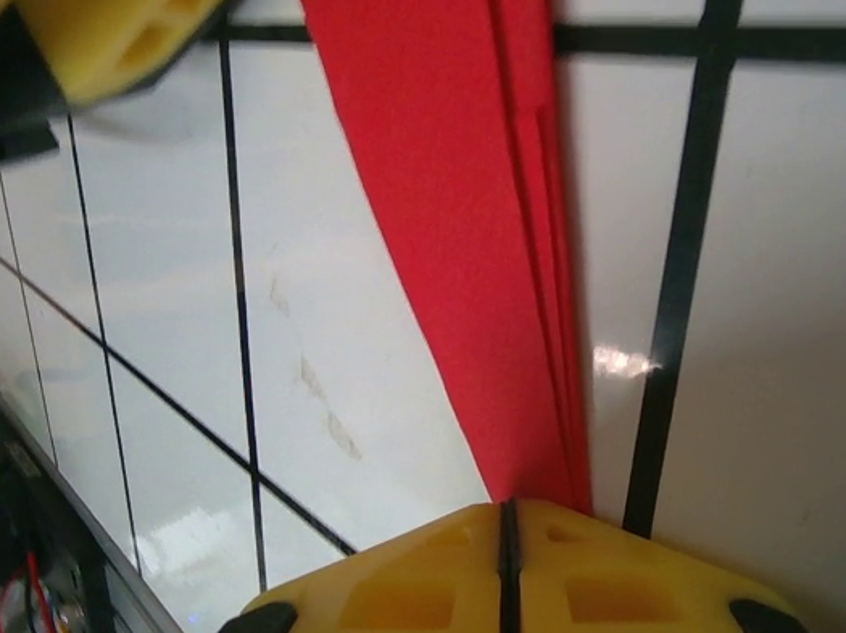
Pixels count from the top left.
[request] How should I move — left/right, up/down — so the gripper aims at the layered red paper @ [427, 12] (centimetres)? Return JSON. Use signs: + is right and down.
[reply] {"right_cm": -1.1, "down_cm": -6.9}
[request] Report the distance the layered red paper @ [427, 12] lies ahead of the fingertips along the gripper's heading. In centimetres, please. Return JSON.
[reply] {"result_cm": 2.2}
